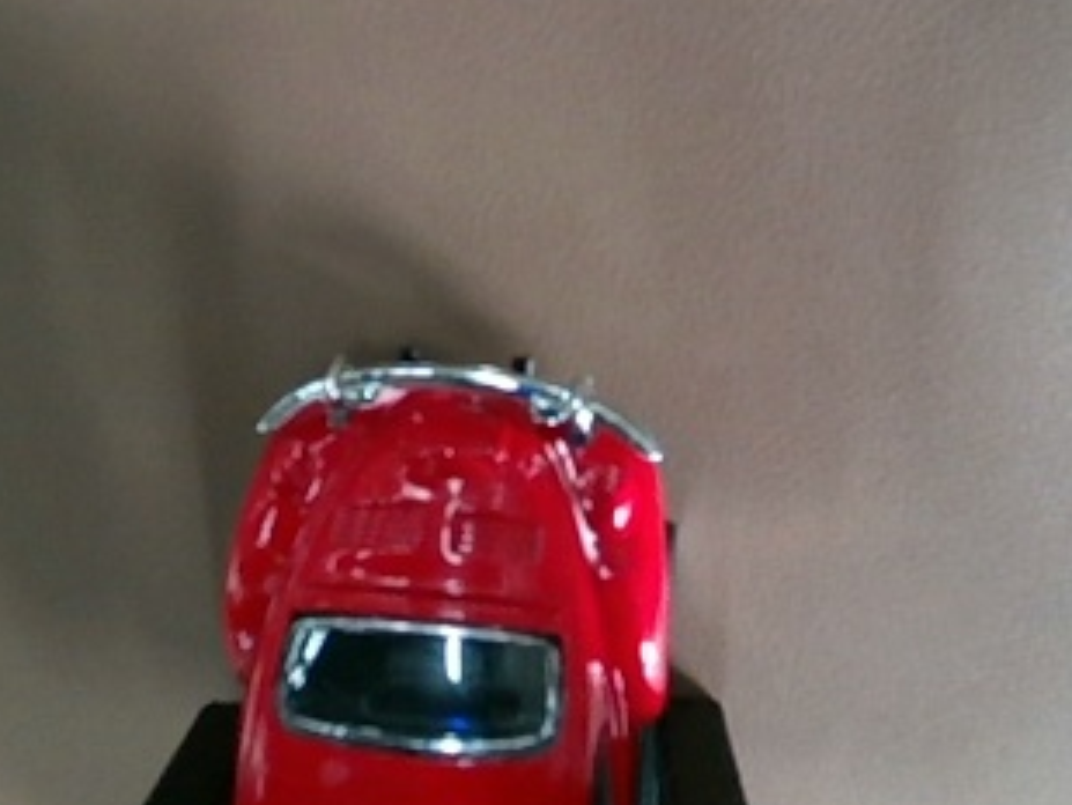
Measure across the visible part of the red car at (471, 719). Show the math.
Real span: about 4.3 cm
Edges: (244, 719), (653, 719)
Span in pixels = 653 - 244 = 409 px
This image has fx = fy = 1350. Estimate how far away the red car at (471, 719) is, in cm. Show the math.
Distance = focal length * real span / span in pixels = 1350 * 4.3 / 409 = 14.2 cm
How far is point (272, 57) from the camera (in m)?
0.145
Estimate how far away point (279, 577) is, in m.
0.138
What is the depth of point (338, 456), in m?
0.137
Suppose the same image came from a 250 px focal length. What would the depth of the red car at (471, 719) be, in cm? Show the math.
Distance = focal length * real span / span in pixels = 250 * 4.3 / 409 = 2.6 cm
